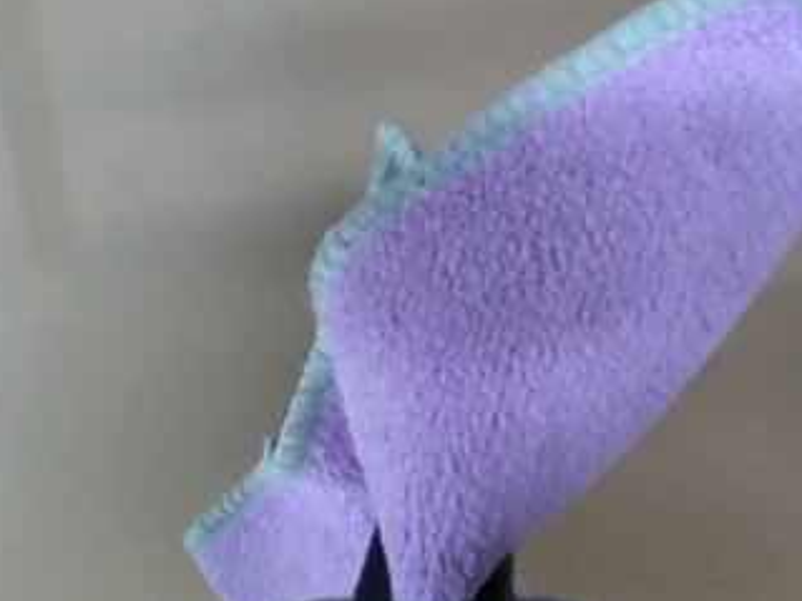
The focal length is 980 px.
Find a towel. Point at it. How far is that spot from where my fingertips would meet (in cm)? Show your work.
Where the fingertips would meet: at (447, 549), depth ≈ 16.4 cm
Towel: at (531, 280), depth ≈ 13.0 cm
Forward = object depth - fingertip depth = 13.0 - 16.4 = -3.4 cm
Right of the fingertips ≈ 1.3 cm
Down from the fingertips ≈ -4.8 cm
Distance = sqrt(forward^2 + right^2 + down^2) = sqrt((-3.4)^2 + 1.3^2 + (-4.8)^2) = 6.0 cm
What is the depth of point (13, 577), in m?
0.569
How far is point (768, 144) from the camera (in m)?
0.131
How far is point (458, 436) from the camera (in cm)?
12.8
